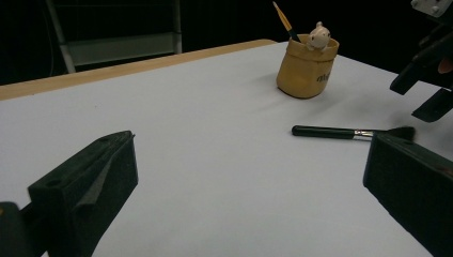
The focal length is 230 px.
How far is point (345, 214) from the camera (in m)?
0.195
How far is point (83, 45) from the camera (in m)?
1.412
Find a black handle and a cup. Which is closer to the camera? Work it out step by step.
Black handle: at (300, 131), depth ≈ 27.7 cm
Cup: at (306, 66), depth ≈ 32.9 cm
Depths: 27.7 < 32.9
Closer to the camera: black handle
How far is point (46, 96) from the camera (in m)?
0.304
